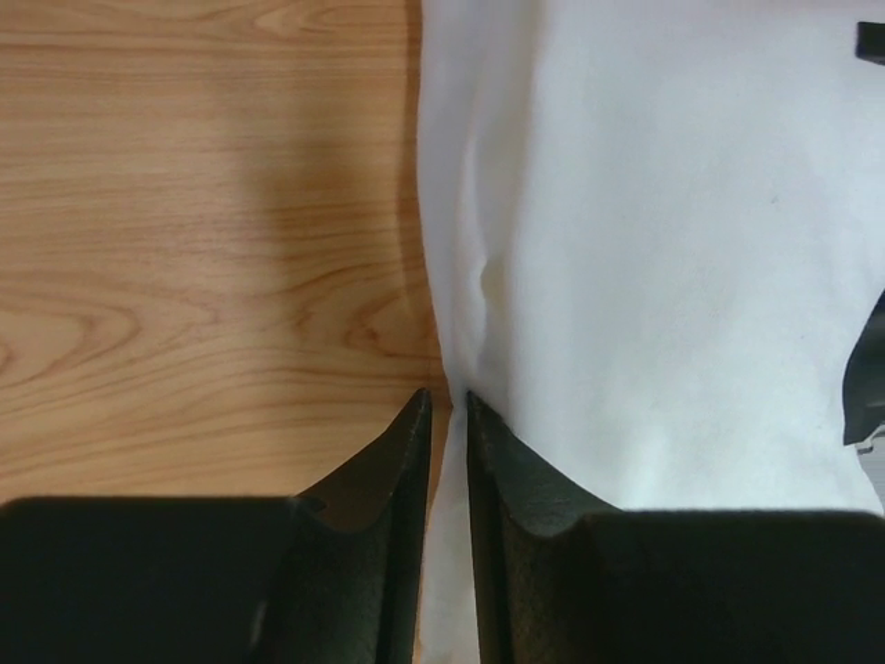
> How far should the hand move laterally to line up with the white cloth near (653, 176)? Tell me briefly.
From here, 5.1 cm to the right.
> Project the fingertip-to-white cloth vector onto the approach axis: how long is it? Tell me briefly.
Looks like 3.6 cm.
